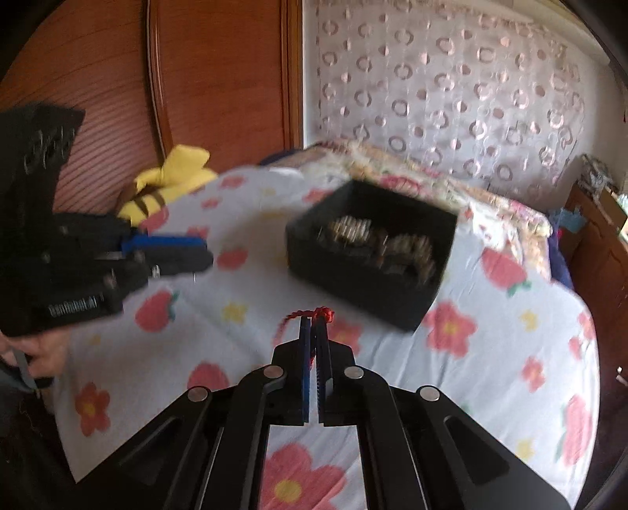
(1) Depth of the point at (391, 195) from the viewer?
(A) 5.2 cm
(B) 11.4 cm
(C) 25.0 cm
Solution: (C)
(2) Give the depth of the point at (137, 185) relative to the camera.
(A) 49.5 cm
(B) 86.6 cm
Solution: (A)
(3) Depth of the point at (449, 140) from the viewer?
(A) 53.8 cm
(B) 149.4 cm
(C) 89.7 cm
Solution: (B)
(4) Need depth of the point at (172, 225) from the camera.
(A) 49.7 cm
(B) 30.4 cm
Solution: (B)
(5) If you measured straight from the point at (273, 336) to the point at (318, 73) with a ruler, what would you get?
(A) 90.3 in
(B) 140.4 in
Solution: (A)
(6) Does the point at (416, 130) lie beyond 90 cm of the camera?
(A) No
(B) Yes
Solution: (B)
